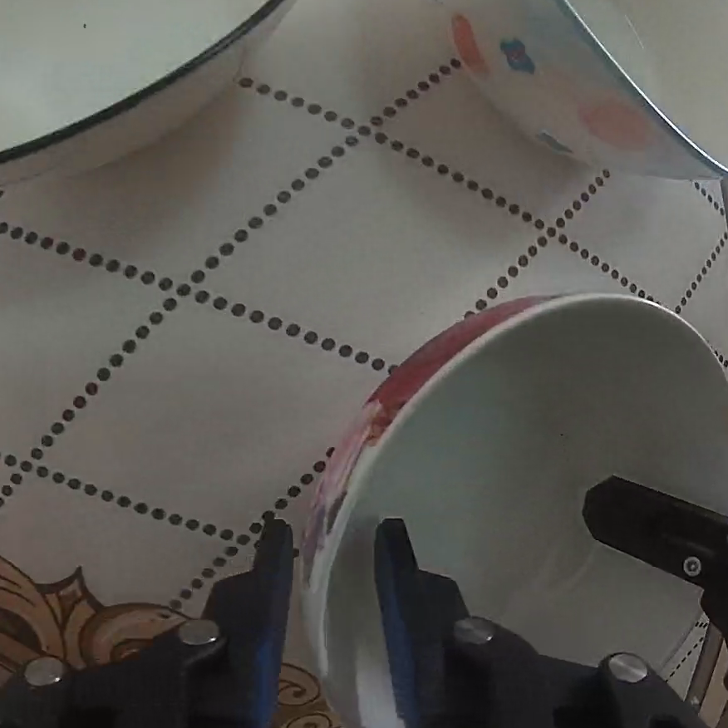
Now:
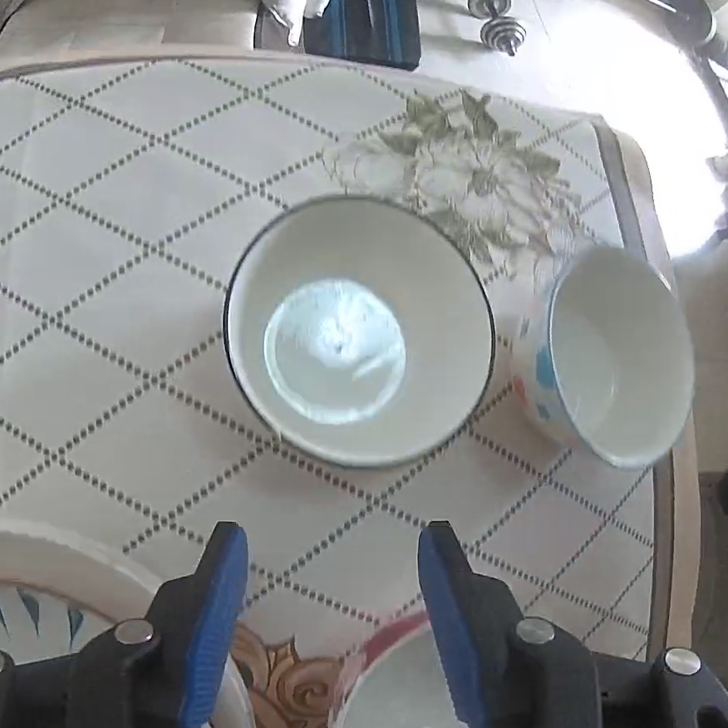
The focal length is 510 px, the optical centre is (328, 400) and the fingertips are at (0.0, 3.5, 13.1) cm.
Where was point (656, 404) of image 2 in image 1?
out of view
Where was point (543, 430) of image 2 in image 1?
[530, 121]
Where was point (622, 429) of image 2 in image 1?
[689, 118]
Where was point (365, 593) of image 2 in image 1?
[186, 482]
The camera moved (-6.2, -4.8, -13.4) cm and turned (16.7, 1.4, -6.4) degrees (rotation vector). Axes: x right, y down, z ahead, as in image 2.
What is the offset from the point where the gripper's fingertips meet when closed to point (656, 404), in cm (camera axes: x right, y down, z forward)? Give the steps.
Match in image 1: out of view, so can't triangulate
Estimated depth: about 25.2 cm
Right of the camera: about 19.0 cm
Down from the camera: about 0.2 cm
Offset = (right, down, depth) - fingertips = (19.0, 0.2, 25.2) - (0.0, 3.5, 13.1) = (19.0, -3.3, 12.1) cm
Between the fingers? no
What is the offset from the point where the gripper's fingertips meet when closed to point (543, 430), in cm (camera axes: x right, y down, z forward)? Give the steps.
Match in image 1: (530, 121)
Lens distortion: too large to triangulate
Estimated depth: about 25.9 cm
Right of the camera: about 11.7 cm
Down from the camera: about 1.6 cm
Offset = (right, down, depth) - fingertips = (11.7, 1.6, 25.9) - (0.0, 3.5, 13.1) = (11.7, -1.9, 12.8) cm
Between the fingers? no
